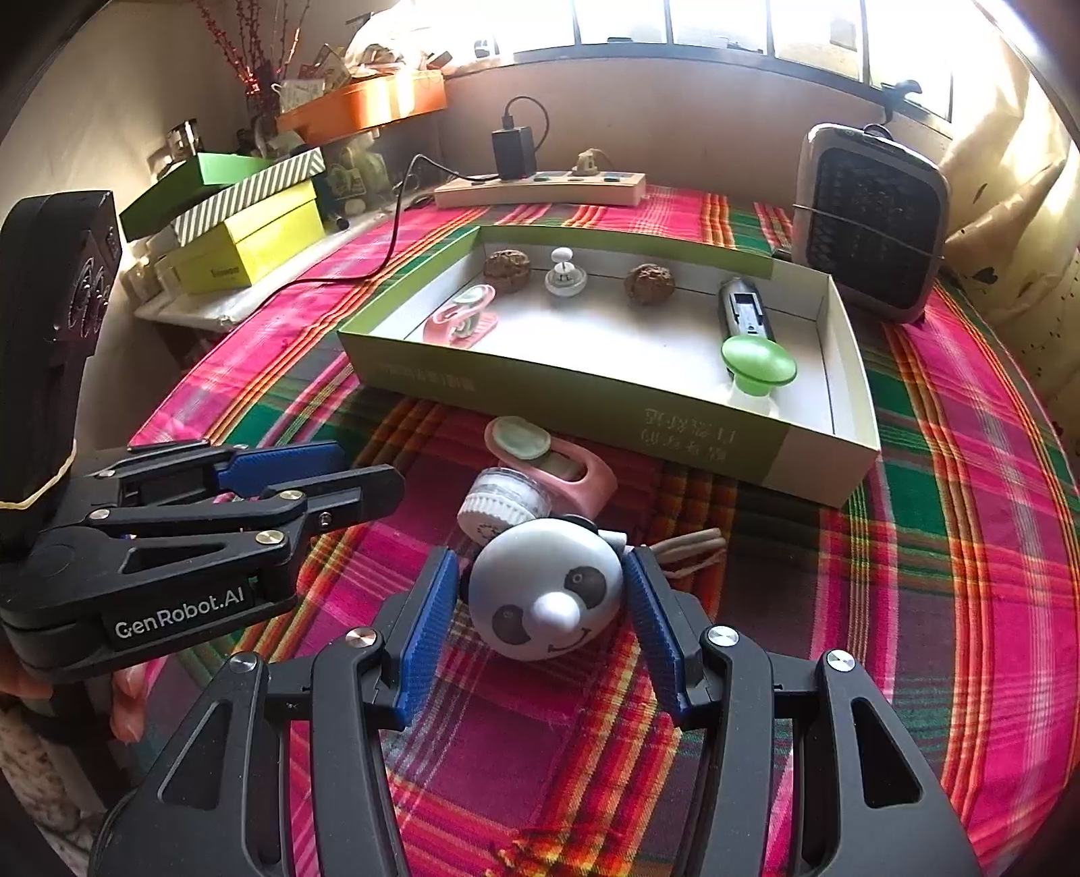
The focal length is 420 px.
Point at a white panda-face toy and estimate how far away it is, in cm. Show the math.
Location: (545, 583)
Opposite edges: (471, 617), (619, 557)
Size in pixels = √((619 − 471)² + (617 − 557)²) = 160 px
Actual size ≈ 4.4 cm
Distance from the camera = focal length × actual size ÷ size in pixels = 420 × 4.4 ÷ 160 = 11.6 cm
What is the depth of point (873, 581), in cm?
10.9
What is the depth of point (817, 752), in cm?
4.6
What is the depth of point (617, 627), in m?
0.12
